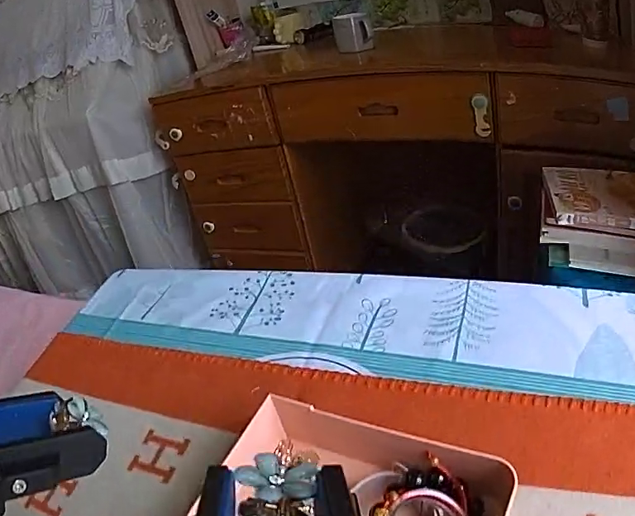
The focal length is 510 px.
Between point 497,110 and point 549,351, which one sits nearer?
point 549,351

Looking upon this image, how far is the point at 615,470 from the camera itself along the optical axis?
280mm

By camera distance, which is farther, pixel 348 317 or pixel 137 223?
pixel 137 223

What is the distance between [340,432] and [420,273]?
3.414 feet

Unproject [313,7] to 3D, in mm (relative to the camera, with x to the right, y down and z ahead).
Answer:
(3, -794, 1459)

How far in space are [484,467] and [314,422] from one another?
0.12 metres

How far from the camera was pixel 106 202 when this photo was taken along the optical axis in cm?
140.4

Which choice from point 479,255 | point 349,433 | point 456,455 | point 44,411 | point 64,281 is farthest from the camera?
point 64,281

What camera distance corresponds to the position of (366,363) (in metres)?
0.41

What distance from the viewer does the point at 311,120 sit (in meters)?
1.12

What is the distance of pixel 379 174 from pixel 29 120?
1085 millimetres

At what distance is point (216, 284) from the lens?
562mm

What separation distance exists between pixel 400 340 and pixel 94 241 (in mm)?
1300

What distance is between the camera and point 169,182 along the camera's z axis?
57.72 inches

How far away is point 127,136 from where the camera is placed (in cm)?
131.7

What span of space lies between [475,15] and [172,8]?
0.88m

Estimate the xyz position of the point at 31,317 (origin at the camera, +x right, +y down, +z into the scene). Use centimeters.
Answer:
(-53.6, 9.6, 84.0)

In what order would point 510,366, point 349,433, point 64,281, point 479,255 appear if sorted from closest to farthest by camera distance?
point 349,433 < point 510,366 < point 479,255 < point 64,281

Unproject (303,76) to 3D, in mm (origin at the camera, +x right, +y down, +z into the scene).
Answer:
(-25, -402, 1067)

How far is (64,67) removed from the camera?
1264 mm

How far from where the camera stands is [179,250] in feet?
5.05

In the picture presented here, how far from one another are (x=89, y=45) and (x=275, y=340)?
1.18 m

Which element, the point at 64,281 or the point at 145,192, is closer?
the point at 145,192
